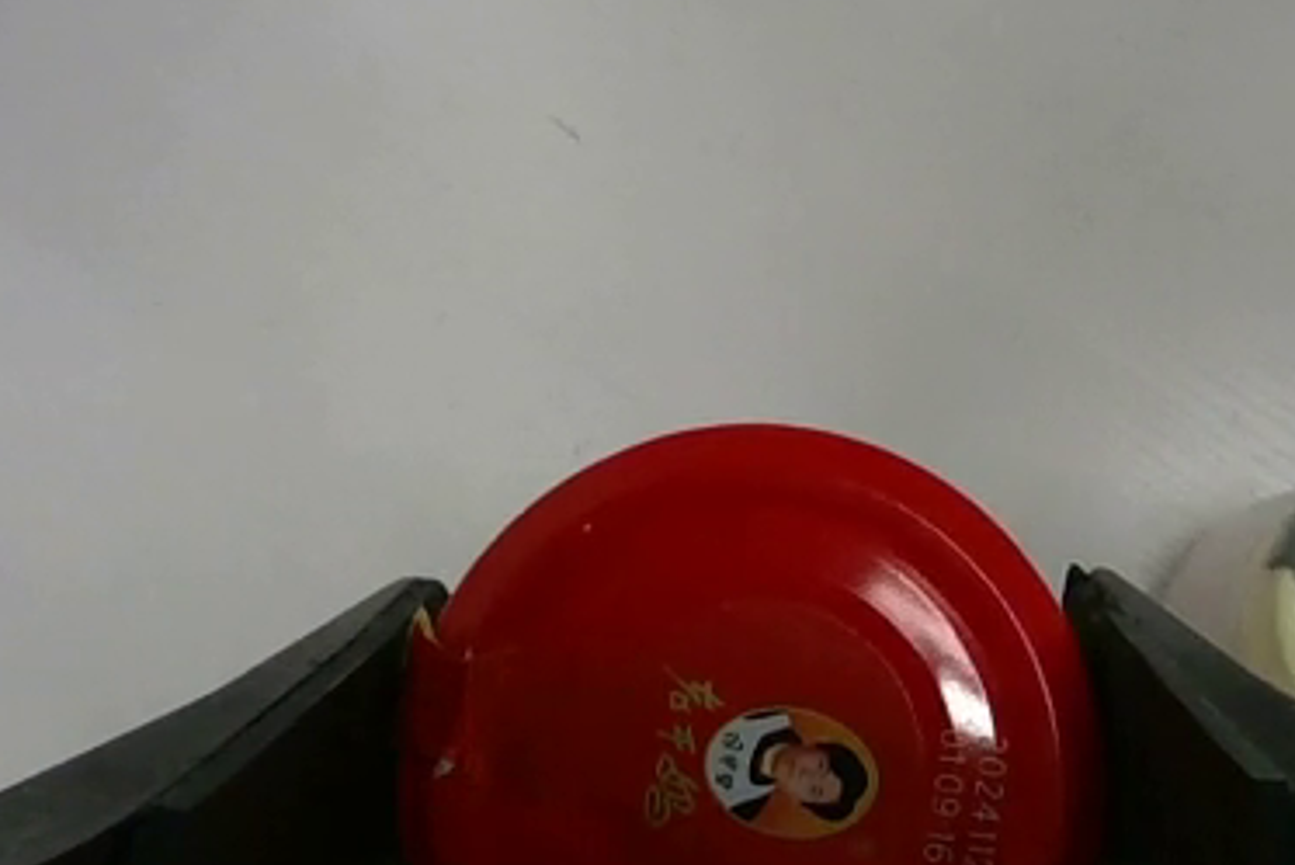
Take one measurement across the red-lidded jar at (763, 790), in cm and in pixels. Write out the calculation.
Actual span ≈ 6.0 cm
Edge pixels: (404, 790), (1098, 790)
Span in pixels = 1098 - 404 = 694 px
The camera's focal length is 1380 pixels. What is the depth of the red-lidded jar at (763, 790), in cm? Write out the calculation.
Distance from the camera = focal length × actual span / span in pixels = 1380 × 6.0 / 694 = 11.9 cm
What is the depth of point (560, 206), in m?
0.325
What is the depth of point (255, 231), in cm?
33.6
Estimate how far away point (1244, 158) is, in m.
0.302
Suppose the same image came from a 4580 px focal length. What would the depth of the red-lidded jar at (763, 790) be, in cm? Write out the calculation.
Distance from the camera = focal length × actual span / span in pixels = 4580 × 6.0 / 694 = 39.6 cm
